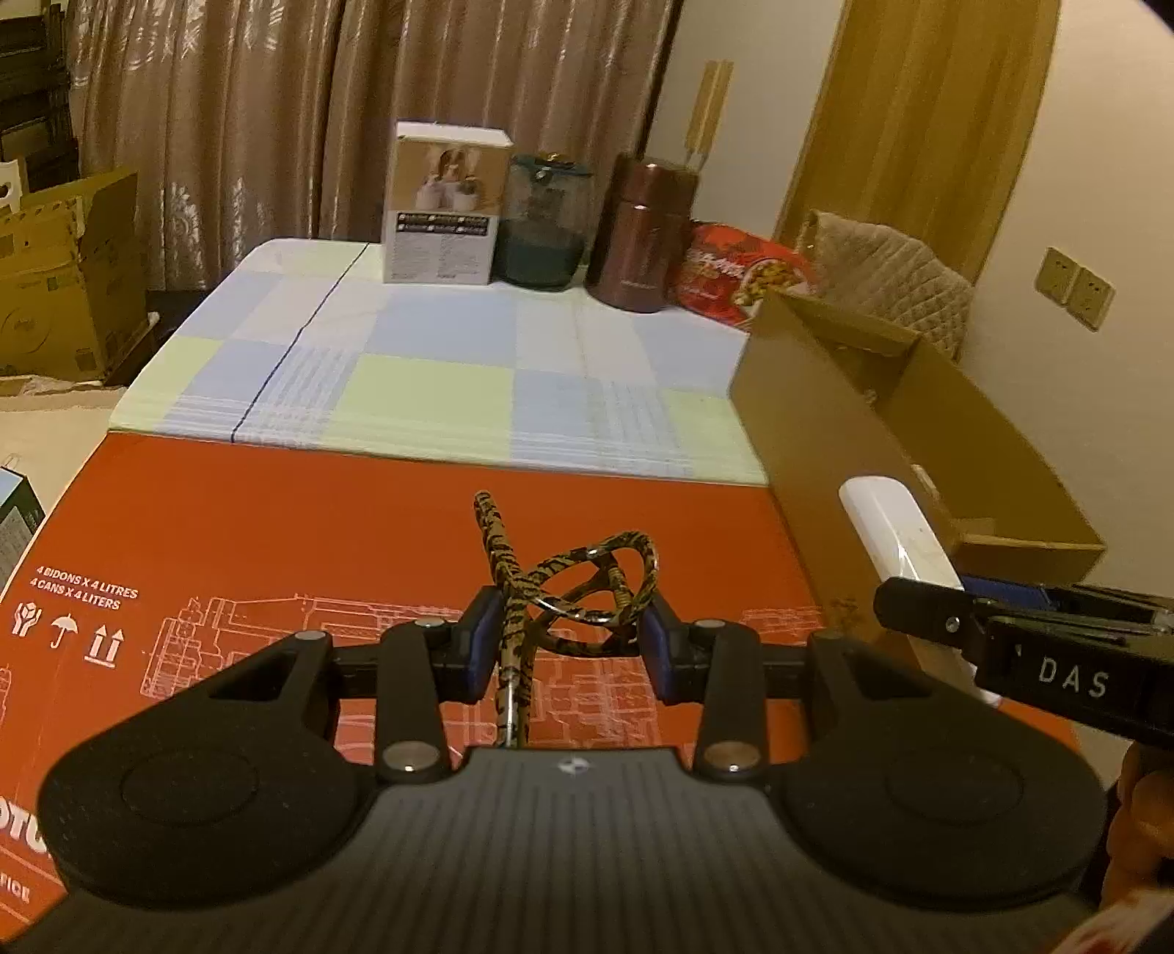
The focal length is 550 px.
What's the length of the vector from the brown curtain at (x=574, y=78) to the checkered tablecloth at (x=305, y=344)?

118.9 cm.

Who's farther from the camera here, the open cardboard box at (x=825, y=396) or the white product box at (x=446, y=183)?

The white product box.

